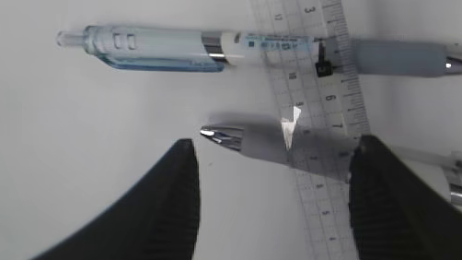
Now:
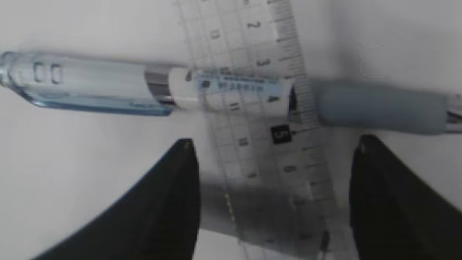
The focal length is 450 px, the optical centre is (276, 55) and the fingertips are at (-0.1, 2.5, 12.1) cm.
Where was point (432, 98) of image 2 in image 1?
[435, 47]
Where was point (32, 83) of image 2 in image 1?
[113, 50]
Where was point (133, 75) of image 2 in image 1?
[192, 39]
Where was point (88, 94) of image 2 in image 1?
[156, 57]
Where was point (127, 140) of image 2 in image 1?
[187, 95]
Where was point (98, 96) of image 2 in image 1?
[164, 58]
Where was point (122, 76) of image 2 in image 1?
[184, 40]
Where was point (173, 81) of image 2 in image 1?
[224, 43]
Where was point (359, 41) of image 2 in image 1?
out of view
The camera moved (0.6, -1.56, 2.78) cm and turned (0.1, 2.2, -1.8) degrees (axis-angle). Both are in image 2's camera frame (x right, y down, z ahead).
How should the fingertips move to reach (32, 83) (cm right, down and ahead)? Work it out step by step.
Match in image 1: (113, 50)
Lens distortion: small
Without the rotation = (113, 50) rotated by (-0.1, -2.2, 1.8) degrees = (93, 45)
Parallax in x = 93 - 32 = 61 px
Pixels from centre = 93 - 276 = -183 px
Depth = (focal length * move right - pixels from centre * move ahead) / parallax = (450 * 0.6 - (-183) * 2.78) / 61 = (270 - (-508.74)) / 61 = 778.74 / 61 = 12.8 cm
Right of the camera = (x - centre x) * depth / focal length = (32 - 276) * 12.8 / 450 = -6.9 cm
Down from the camera = (y - centre y) * depth / focal length = (83 - 55) * 12.8 / 450 = 0.8 cm
Offset = (right, down, depth) - fingertips = (-6.9, 0.8, 12.8) - (-0.1, 2.5, 12.1) = (-6.8, -1.7, 0.7) cm
Would the fingertips close on that exact spot? no
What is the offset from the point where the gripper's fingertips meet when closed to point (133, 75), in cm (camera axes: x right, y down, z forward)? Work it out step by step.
Match in image 1: (192, 39)
Lens distortion: small
Without the rotation = (192, 39) rotated by (-0.1, -2.2, 1.8) degrees = (175, 37)
Parallax in x = 175 - 133 = 42 px
Pixels from centre = 175 - 276 = -101 px
Depth = (focal length * move right - pixels from centre * move ahead) / parallax = (450 * 0.6 - (-101) * 2.78) / 42 = (270 - (-280.78)) / 42 = 550.78 / 42 = 13.1 cm
Right of the camera = (x - centre x) * depth / focal length = (133 - 276) * 13.1 / 450 = -4.2 cm
Down from the camera = (y - centre y) * depth / focal length = (75 - 55) * 13.1 / 450 = 0.6 cm
Offset = (right, down, depth) - fingertips = (-4.2, 0.6, 13.1) - (-0.1, 2.5, 12.1) = (-4.1, -1.9, 1.0) cm
Would the fingertips close on that exact spot? no
